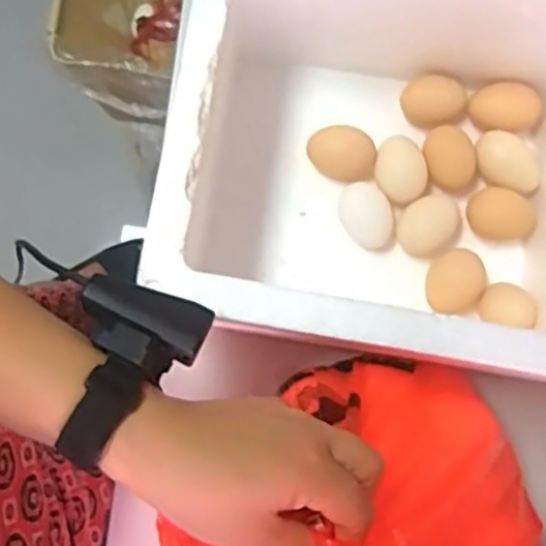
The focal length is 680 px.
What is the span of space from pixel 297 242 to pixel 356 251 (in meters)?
0.051

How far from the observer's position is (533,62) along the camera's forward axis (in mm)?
554

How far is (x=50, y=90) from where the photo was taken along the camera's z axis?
5.212 feet

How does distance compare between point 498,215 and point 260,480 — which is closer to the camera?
point 260,480

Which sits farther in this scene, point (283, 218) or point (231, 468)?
point (283, 218)

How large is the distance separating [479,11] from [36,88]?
1344mm

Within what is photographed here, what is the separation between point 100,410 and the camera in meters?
0.337

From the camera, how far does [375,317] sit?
41.6 cm

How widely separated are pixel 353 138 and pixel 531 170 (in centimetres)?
14.9

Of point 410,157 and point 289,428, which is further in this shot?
point 410,157

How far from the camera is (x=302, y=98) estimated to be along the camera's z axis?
608mm

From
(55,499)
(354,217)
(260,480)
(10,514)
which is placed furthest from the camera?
(354,217)

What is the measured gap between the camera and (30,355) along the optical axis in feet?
1.128

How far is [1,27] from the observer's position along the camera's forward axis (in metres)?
1.570

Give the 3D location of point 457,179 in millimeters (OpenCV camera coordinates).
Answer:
(155, -81, 588)

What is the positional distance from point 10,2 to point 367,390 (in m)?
1.475

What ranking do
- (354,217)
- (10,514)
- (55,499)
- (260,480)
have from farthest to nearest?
(354,217), (55,499), (10,514), (260,480)

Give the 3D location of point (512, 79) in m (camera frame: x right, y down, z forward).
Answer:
(0.202, -0.166, 0.583)

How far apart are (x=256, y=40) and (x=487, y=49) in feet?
0.640

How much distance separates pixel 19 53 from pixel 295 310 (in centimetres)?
143.8

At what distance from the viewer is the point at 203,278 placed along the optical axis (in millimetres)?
412

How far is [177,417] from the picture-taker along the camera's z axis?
0.360m

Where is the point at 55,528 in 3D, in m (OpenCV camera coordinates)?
(-0.137, 0.158, 0.440)
